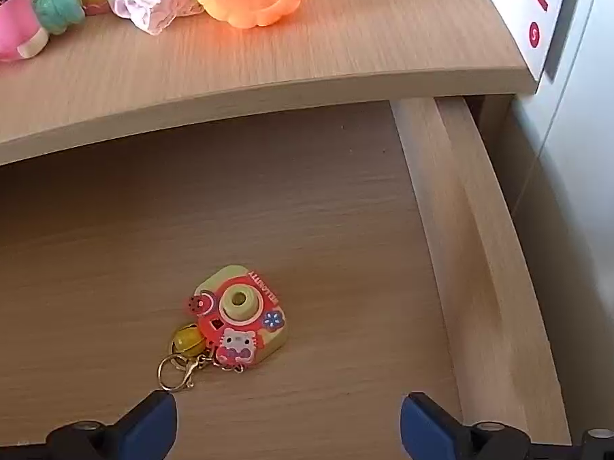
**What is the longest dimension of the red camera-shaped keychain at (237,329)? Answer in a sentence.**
That's around 8 centimetres.

